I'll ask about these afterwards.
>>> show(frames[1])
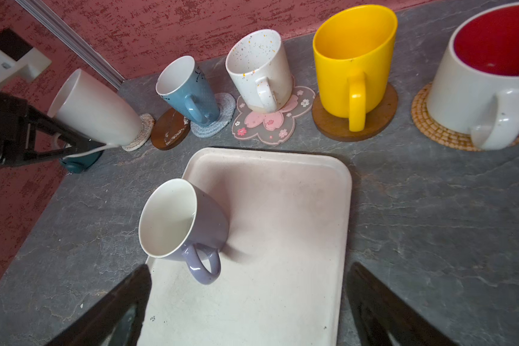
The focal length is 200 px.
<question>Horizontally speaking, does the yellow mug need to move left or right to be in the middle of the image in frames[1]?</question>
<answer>left</answer>
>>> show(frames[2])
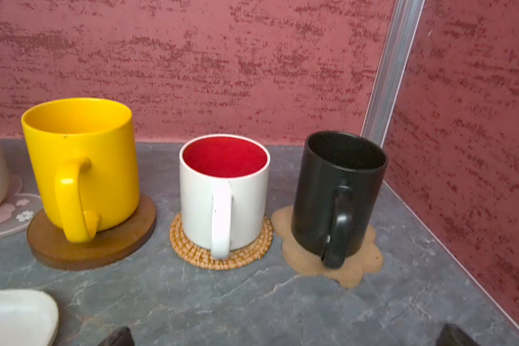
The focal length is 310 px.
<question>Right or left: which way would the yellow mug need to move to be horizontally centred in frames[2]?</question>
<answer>right</answer>
